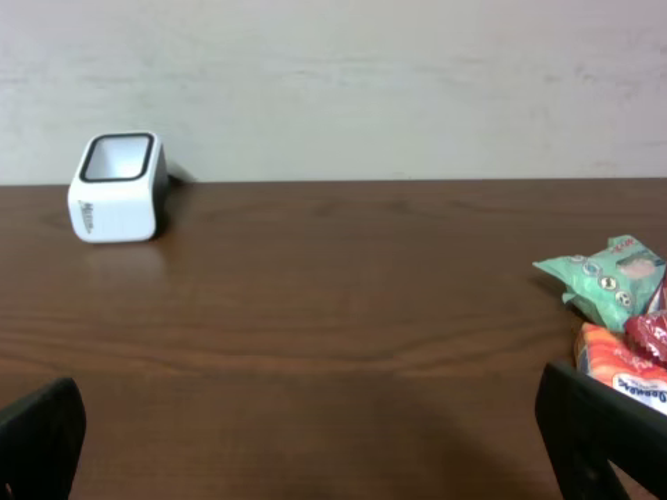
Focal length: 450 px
Q: Compute the depth of point (x=10, y=371) in camera coordinates. Give it in cm. Tell me briefly.
A: 31.3 cm.
Q: Compute the depth of point (x=53, y=414) in camera coordinates. Give it in cm. Tell me briefly.
A: 8.2 cm.
Q: Compute the depth of point (x=53, y=56) in camera coordinates. Give it in cm. Tell me briefly.
A: 50.6 cm.
Q: Compute the depth of point (x=374, y=124) in camera coordinates. Give it in cm. Tell me briefly.
A: 57.3 cm.
Q: Compute the depth of point (x=235, y=110) in camera coordinates. Give it in cm. Tell me briefly.
A: 55.1 cm.
Q: Compute the depth of point (x=125, y=235) in camera coordinates. Give it in cm. Tell me briefly.
A: 45.4 cm.
Q: Give the depth of point (x=156, y=27) relative to the camera. Give it in cm. Tell me briefly.
A: I'd say 49.5 cm.
